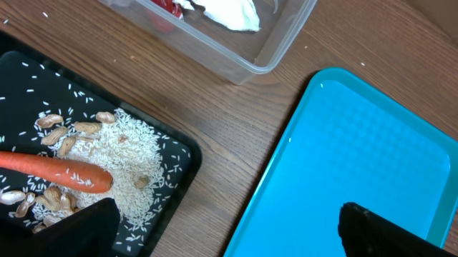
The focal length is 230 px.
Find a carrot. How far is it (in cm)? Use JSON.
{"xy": [59, 170], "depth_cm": 24.9}
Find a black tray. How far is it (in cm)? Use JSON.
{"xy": [21, 106], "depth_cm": 26.6}
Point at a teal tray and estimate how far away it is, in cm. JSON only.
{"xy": [361, 153], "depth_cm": 35.1}
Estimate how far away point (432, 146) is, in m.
0.38
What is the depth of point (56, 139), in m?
0.27
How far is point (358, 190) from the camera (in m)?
0.34
